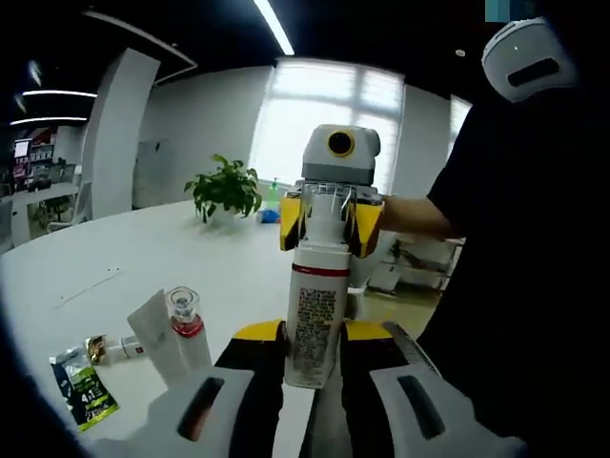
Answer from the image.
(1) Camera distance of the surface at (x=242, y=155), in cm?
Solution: 240.9cm
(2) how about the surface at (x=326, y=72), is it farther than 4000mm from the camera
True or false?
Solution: False
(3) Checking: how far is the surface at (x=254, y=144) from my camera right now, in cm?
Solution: 240.3cm
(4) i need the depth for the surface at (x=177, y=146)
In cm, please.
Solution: 242.3cm
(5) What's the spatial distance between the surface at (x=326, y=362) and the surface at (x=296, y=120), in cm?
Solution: 265.8cm
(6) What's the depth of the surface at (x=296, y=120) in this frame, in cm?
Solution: 231.4cm
